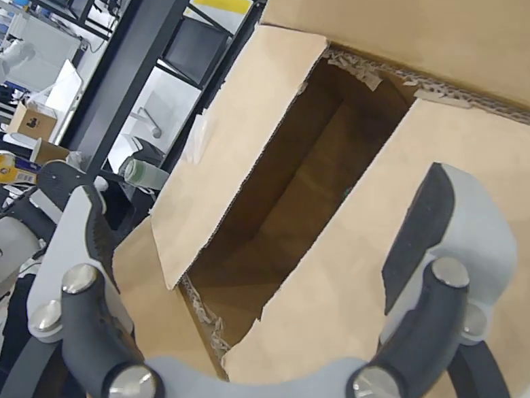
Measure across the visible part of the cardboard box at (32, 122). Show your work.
True span ≈ 14.4 cm
Opposite edges: (28, 135), (39, 104)
Span in pixels = sqrt((39 - 28)^2 + (135 - 104)^2) = 33 px
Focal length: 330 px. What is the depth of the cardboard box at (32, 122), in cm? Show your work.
Depth = focal length * true span / span in pixels = 330 * 14.4 / 33 = 144.0 cm
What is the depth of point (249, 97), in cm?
28.4
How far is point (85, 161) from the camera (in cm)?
71.1
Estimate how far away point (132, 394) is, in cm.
5.9
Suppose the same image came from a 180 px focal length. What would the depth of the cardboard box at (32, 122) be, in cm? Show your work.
Depth = focal length * true span / span in pixels = 180 * 14.4 / 33 = 78.5 cm
